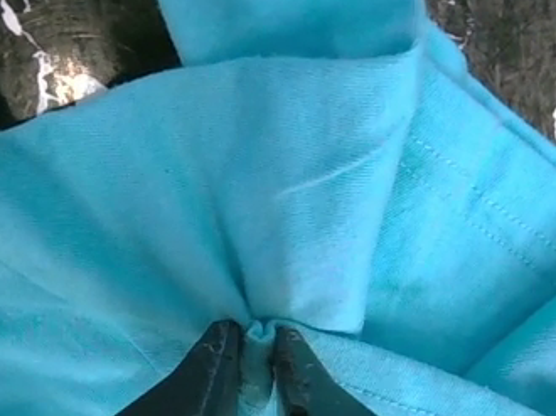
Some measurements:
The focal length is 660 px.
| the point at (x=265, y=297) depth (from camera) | 0.134 m |
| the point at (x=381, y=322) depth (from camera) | 0.149 m |
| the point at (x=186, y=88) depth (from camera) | 0.124 m |
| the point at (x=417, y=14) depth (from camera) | 0.119 m |
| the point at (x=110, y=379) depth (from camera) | 0.141 m |
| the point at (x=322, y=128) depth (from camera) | 0.122 m |
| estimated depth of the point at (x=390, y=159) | 0.126 m |
